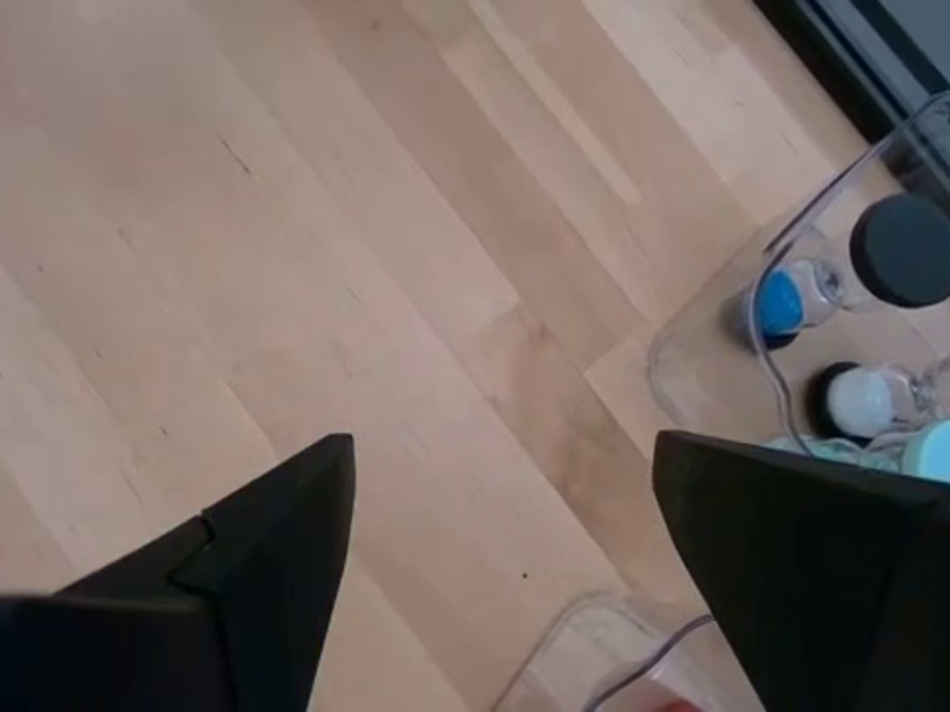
[request] Tell me the gap between the fingertips and the black round cap located at (905, 238). In millimeters, please.
[reply] About 232 mm.
